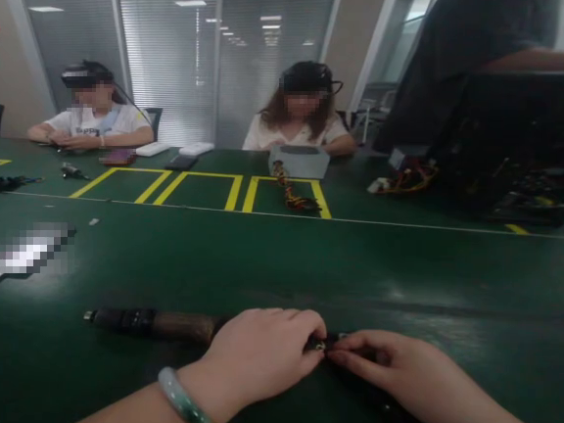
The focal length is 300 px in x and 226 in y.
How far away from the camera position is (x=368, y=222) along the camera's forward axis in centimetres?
70.0

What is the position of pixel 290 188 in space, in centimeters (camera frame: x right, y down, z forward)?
(1.4, -7.8, 80.7)

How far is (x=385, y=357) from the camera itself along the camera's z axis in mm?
358

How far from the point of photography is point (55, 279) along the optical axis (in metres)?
0.38

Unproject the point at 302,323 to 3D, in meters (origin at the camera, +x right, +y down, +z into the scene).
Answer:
(0.017, 0.146, 0.313)

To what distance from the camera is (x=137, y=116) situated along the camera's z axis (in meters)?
1.25

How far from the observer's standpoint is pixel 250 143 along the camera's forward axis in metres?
1.36

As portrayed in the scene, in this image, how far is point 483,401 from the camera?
11.57 inches

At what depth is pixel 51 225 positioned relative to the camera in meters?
0.47

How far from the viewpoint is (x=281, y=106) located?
1.25m

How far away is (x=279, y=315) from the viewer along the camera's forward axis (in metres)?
0.32

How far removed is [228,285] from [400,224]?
41.8cm

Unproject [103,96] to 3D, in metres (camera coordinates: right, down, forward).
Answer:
(-0.776, -0.679, 1.184)
